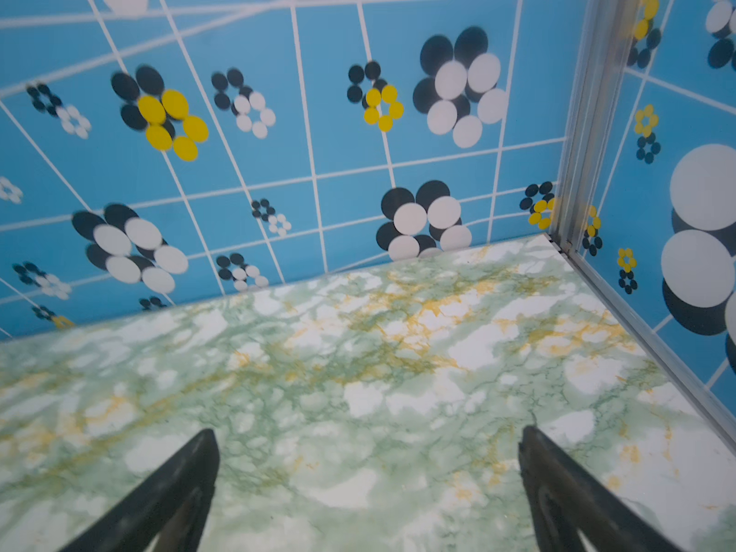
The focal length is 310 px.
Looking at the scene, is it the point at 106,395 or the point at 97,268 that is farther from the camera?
the point at 97,268

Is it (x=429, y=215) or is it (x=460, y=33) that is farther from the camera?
(x=429, y=215)

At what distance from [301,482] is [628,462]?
0.950 feet

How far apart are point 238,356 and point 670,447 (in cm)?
46.7

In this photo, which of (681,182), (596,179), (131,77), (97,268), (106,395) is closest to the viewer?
(681,182)

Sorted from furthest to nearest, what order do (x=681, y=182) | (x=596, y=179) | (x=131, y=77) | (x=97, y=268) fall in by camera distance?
(x=97, y=268)
(x=596, y=179)
(x=131, y=77)
(x=681, y=182)

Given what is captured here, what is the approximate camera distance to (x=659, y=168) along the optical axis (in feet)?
1.229

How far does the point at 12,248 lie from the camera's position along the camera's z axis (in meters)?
0.505

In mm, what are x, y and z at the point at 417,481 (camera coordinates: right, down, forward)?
(45, 175, 285)

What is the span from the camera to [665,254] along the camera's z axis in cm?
38.4

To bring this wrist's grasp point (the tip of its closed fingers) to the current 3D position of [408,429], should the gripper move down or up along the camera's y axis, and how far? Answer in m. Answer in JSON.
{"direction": "down", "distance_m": 0.098}

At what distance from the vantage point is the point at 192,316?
0.507 metres

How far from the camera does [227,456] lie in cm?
32.8

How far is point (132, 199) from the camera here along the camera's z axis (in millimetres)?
480

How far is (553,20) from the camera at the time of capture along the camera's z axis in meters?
0.393

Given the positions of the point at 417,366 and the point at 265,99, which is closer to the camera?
the point at 417,366

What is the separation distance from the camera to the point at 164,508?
0.238 ft

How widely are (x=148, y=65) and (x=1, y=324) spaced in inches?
23.36

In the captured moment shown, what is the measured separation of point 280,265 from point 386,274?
20.6cm

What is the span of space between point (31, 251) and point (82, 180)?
180 millimetres

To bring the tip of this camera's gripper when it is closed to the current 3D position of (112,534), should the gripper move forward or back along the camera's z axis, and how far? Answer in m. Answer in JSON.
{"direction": "back", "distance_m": 0.036}

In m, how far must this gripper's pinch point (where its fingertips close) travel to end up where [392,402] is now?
0.262

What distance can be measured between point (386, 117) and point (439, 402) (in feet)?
1.190

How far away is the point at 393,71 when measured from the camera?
1.354 feet

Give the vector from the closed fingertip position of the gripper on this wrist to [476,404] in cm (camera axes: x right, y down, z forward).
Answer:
(11.1, 7.5, 23.2)

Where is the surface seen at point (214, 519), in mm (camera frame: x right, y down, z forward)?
(-144, 212, 288)

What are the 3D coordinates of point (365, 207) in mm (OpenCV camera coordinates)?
(-3, -110, 524)
